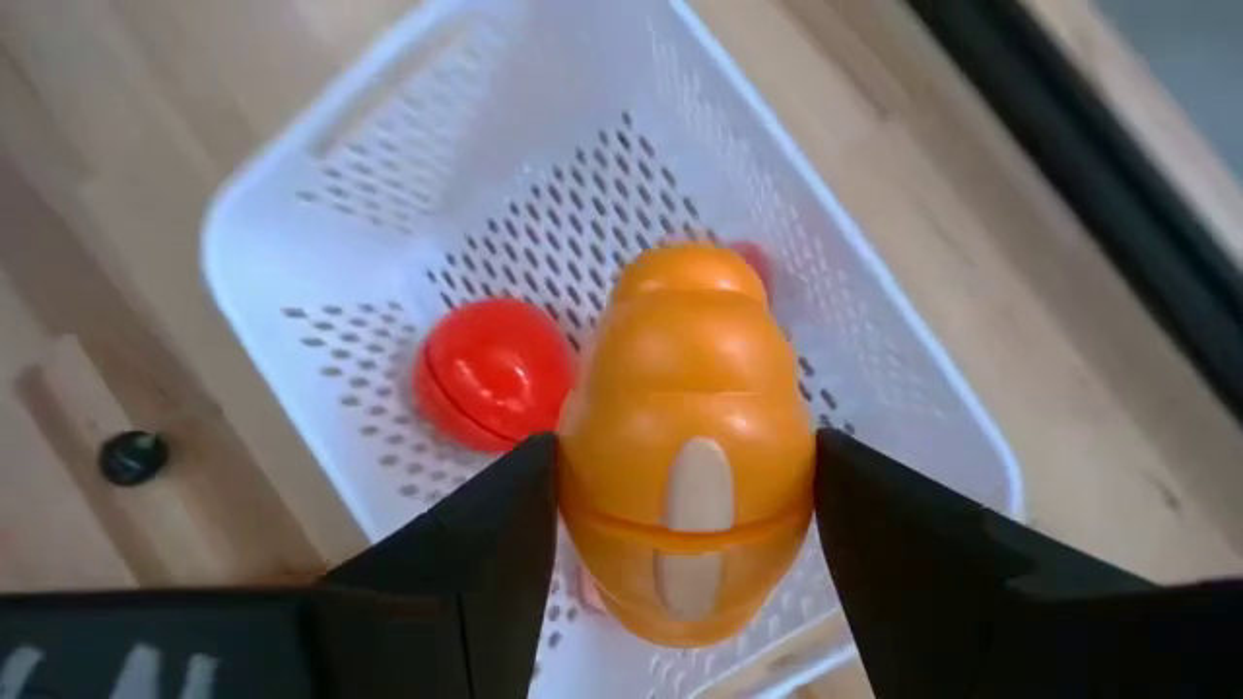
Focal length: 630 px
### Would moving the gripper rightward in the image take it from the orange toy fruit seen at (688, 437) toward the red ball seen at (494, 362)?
no

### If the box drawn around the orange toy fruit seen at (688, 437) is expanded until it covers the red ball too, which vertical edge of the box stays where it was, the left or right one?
right

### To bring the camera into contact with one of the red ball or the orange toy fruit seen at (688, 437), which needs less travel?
the orange toy fruit

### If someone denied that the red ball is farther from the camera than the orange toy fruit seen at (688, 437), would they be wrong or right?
wrong

